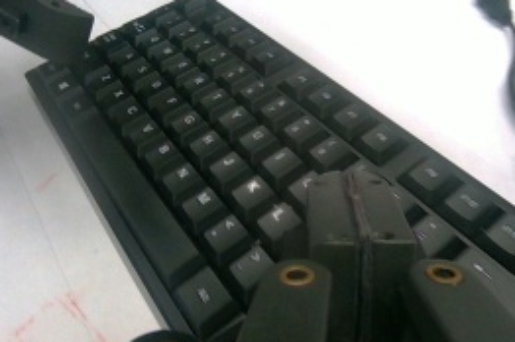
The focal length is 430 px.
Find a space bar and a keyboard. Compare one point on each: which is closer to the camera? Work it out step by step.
Space bar: pixel (171, 252), depth ≈ 16.4 cm
Keyboard: pixel (201, 122), depth ≈ 20.7 cm
Comparison: 16.4 < 20.7
Answer: space bar
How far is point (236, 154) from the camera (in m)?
0.191
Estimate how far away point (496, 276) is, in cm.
14.3
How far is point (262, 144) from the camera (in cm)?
19.2
